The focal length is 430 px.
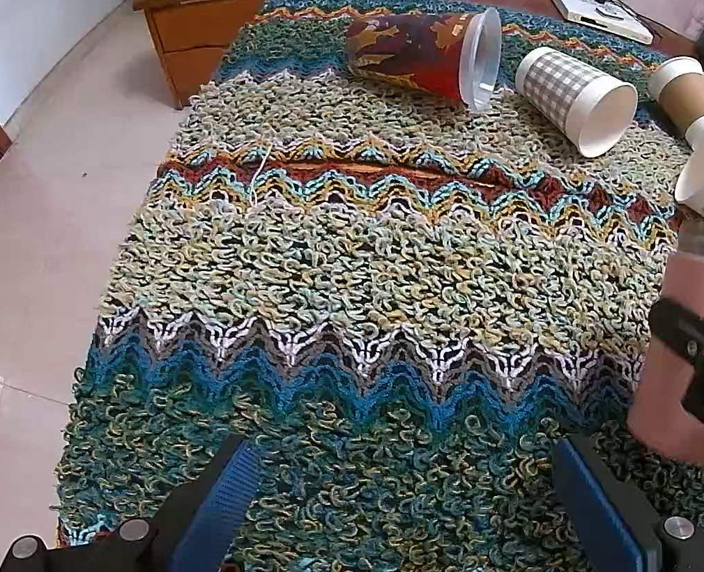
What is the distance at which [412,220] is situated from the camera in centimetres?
26.6

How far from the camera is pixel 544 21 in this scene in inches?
16.59

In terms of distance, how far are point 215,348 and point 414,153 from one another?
0.186 metres

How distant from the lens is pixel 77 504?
189 millimetres

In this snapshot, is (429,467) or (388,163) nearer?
(429,467)

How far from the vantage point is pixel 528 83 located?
29.8 centimetres

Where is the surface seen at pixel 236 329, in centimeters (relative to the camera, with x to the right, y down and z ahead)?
(-6.6, 2.4, 23.8)

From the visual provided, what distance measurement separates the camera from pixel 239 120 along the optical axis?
1.067 feet

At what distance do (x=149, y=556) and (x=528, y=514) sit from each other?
0.183 metres

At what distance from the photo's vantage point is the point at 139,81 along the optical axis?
4.918 feet

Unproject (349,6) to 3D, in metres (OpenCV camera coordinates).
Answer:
(-0.013, -0.334, 0.435)

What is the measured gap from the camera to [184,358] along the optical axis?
0.231 meters

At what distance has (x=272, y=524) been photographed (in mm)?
186

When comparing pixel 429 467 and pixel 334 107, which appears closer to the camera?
pixel 429 467

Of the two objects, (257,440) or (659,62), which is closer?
(257,440)

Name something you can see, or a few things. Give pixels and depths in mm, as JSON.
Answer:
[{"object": "brown paper cup", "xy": [689, 101], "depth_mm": 283}, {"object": "pink cup", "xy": [670, 399], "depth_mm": 141}, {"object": "red patterned cup", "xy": [425, 55], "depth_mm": 280}, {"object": "wooden cabinet", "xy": [218, 19], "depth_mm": 1056}, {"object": "checked paper cup", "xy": [574, 97], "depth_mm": 259}, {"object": "woven cloth", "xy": [385, 292], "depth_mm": 241}]

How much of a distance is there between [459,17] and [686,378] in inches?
10.97

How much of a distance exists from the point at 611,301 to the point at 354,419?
0.175 m
